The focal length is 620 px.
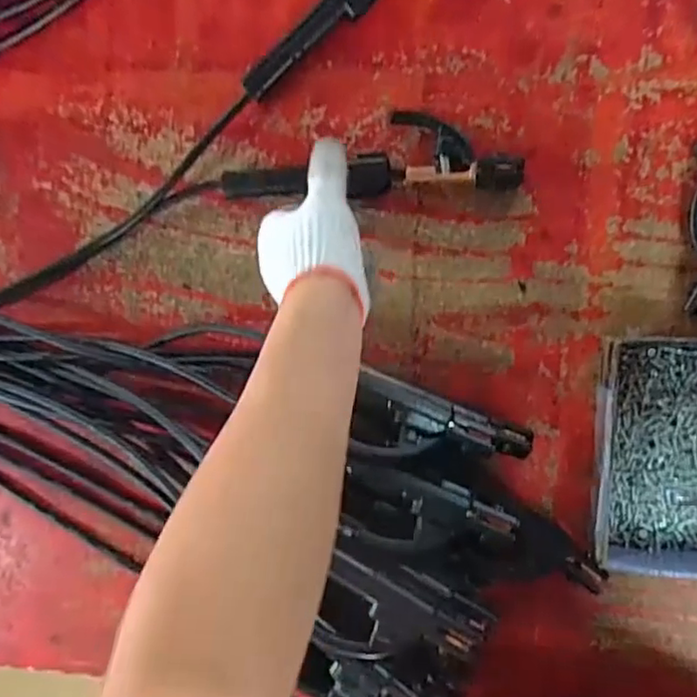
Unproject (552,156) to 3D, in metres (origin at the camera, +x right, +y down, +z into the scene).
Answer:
(0.185, -0.173, 0.553)

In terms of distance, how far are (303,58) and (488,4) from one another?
6.85 inches

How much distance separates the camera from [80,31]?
2.049 ft

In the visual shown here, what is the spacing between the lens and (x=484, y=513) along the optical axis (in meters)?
0.507

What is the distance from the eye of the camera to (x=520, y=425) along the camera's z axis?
56.1 cm

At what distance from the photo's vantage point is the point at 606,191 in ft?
1.804

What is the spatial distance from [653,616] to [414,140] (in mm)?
503

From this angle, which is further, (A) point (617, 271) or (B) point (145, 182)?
(B) point (145, 182)

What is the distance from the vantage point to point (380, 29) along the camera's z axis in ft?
1.872

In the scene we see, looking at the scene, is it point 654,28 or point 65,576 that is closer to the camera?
point 654,28

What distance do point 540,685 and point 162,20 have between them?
723mm

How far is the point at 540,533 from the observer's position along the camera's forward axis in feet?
1.894

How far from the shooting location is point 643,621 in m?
0.570

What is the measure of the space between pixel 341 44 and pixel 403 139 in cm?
10.3

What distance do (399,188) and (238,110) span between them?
166 millimetres

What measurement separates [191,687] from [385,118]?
48.3cm

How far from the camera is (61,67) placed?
0.633 meters

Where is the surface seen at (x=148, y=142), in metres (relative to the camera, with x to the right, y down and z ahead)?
(-0.194, -0.201, 0.626)

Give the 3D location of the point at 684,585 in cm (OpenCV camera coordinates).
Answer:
(31.8, 22.4, 56.4)

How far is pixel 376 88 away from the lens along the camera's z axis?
578mm

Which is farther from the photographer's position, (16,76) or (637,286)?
(16,76)
